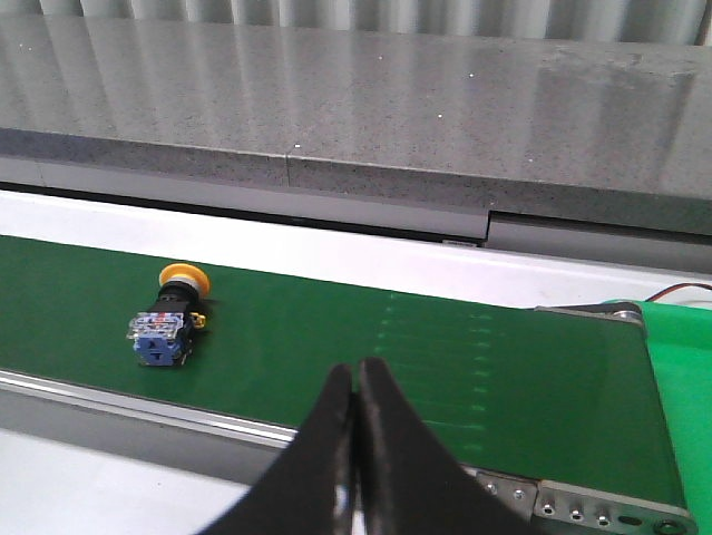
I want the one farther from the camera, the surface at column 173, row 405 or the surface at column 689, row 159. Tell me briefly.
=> Looks like the surface at column 689, row 159.
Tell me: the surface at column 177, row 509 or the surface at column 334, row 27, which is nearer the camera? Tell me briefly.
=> Pretty sure it's the surface at column 177, row 509.
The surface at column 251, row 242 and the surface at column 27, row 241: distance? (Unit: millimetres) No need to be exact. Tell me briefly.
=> Around 219 mm, point to point.
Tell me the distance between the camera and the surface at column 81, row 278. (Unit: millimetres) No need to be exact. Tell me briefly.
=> Estimated at 468 mm.
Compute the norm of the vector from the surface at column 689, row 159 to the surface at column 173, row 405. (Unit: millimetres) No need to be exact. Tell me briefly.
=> It comes to 558 mm.
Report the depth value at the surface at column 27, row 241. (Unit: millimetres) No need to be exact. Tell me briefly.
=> 516 mm from the camera.
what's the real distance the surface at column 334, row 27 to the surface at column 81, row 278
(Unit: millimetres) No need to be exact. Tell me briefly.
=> Around 776 mm.
